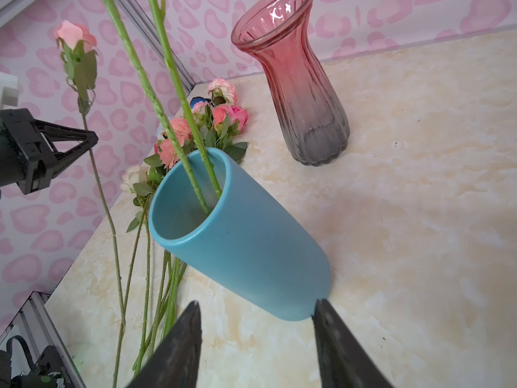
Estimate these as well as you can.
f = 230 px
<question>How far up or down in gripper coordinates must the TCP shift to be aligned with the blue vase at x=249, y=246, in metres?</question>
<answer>0.023m down</answer>
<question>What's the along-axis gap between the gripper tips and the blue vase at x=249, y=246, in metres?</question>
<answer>0.063m</answer>
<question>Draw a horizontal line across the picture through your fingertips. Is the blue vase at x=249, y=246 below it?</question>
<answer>no</answer>
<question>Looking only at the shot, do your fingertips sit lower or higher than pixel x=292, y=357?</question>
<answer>higher</answer>
